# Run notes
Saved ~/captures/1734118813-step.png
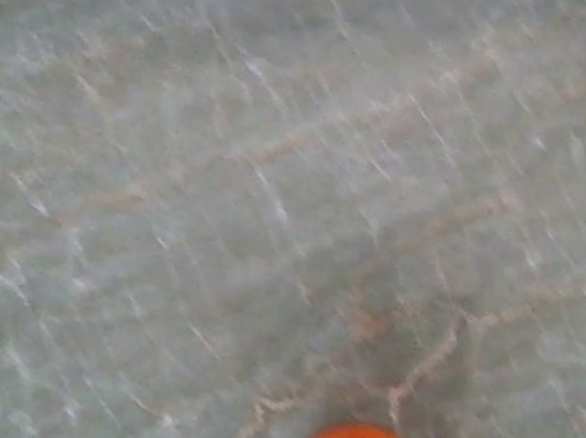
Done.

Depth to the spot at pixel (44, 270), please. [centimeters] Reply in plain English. 27.4 centimeters.
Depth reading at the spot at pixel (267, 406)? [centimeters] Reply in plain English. It's roughly 26.4 centimeters from the lens.
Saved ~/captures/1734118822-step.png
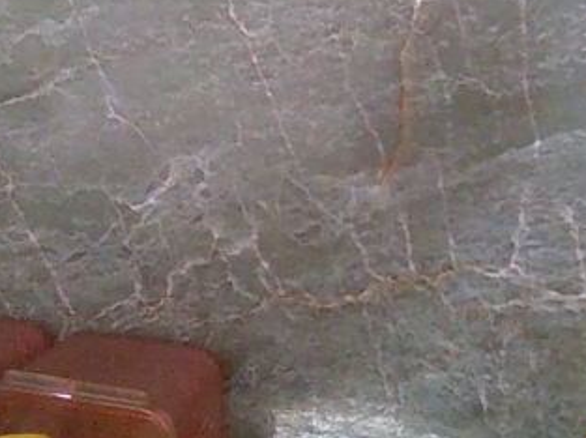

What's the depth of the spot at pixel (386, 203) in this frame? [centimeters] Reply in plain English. 10.1 centimeters, roughly.
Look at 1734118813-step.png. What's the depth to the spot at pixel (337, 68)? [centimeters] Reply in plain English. Somewhere near 26.8 centimeters.
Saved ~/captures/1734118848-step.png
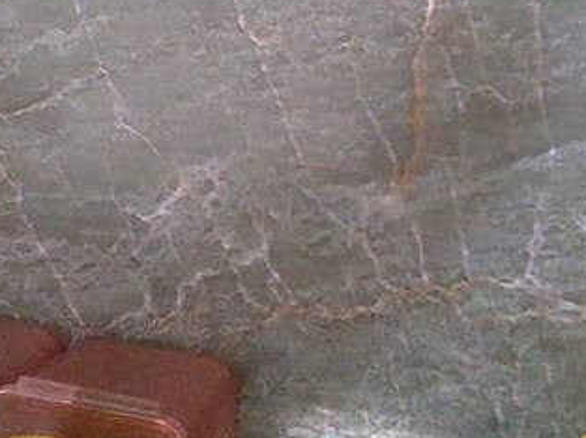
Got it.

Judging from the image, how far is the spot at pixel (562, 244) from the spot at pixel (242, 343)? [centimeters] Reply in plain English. Roughly 4.8 centimeters.
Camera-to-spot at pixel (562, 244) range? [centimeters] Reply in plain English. I'd say 9.5 centimeters.
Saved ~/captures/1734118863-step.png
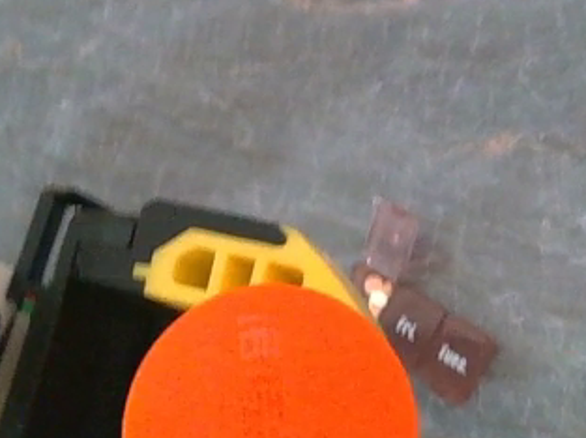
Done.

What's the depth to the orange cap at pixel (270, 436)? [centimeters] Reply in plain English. 12.3 centimeters, roughly.
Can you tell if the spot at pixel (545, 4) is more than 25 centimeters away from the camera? Yes
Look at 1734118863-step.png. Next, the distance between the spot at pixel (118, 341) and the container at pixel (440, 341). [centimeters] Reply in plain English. It comes to 20.0 centimeters.
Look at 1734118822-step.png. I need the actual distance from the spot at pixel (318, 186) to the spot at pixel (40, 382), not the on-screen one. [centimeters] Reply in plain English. I get 4.5 centimeters.
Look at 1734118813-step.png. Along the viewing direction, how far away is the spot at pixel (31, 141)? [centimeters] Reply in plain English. About 27.7 centimeters.
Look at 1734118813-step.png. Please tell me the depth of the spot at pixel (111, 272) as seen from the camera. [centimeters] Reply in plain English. Close to 27.1 centimeters.
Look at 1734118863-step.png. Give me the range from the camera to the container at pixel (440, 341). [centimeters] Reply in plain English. Looks like 36.8 centimeters.
